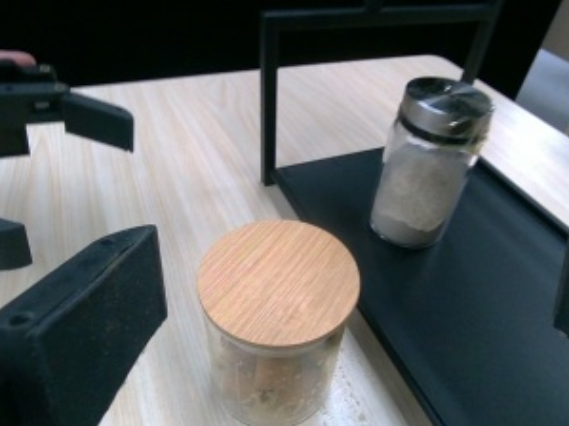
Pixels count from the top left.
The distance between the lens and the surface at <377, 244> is 35.1cm.
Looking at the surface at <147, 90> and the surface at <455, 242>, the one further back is the surface at <147, 90>.
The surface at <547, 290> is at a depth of 31.6cm.
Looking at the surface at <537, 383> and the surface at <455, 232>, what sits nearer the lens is the surface at <537, 383>.
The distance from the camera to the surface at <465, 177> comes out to 30.8cm.
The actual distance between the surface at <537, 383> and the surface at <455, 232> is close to 14.4cm.
